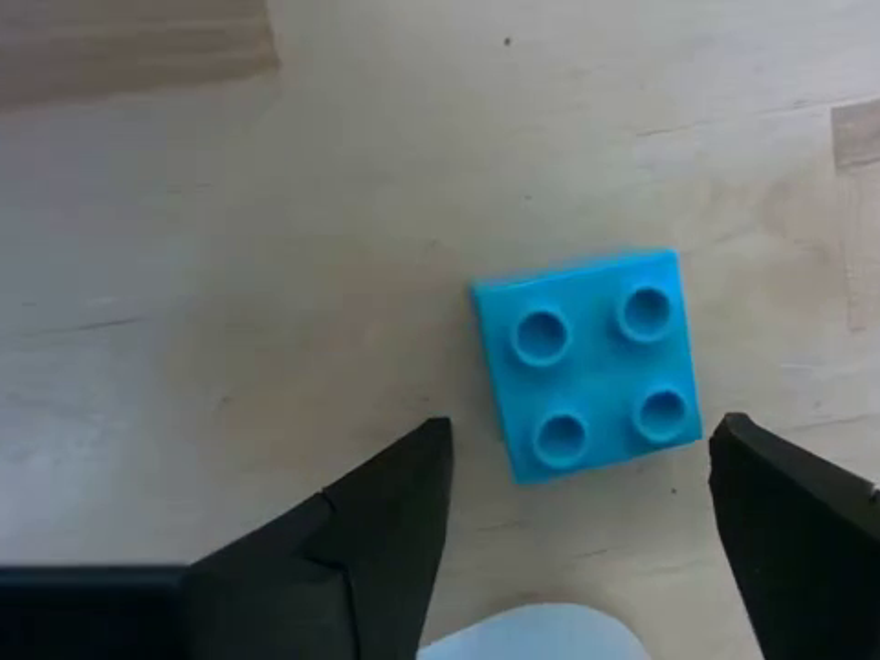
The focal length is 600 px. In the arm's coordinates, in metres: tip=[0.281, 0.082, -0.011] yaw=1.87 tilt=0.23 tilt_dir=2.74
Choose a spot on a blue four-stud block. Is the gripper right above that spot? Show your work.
Blue four-stud block: pixel (587, 363)
Going straight down, the gripper lands at: (578, 438)
Error right in the picture ≈ -0.002 m
Error up in the picture ≈ 0.017 m
Picture right, in the arm's axes = (cos(yaw), sin(yaw)) = (cos(1.87), sin(1.87)) = (-0.295, 0.956)
Picture up, in the arm's axes = (-sin(yaw), cos(yaw)) = (-0.956, -0.295)
Move = error right × picture right + error up × picture up = -0.002 × (-0.295, 0.956) + 0.017 × (-0.956, -0.295) = (-0.016, -0.007) m
Goal = tip + move = (0.281, 0.082) + (-0.016, -0.007) = (0.265, 0.075) m
Length of the move = √((-0.016)² + (-0.007)²) = 0.017 m
Lined up (within 0.02 m)? 0.017 < 0.02, so yes
